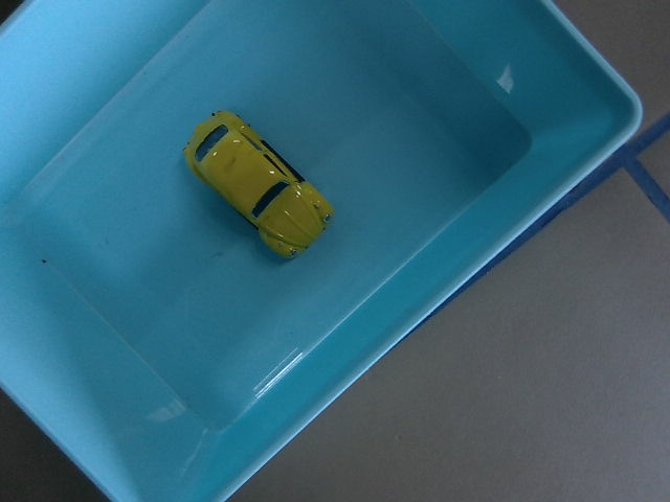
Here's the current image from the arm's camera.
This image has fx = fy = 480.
Q: Measure the yellow beetle toy car seen at (226, 154) for me, longest side.
A: Approx. 10.5 cm
Q: Looking at this photo, what's the depth of the yellow beetle toy car seen at (226, 154)?
A: Approx. 29.4 cm
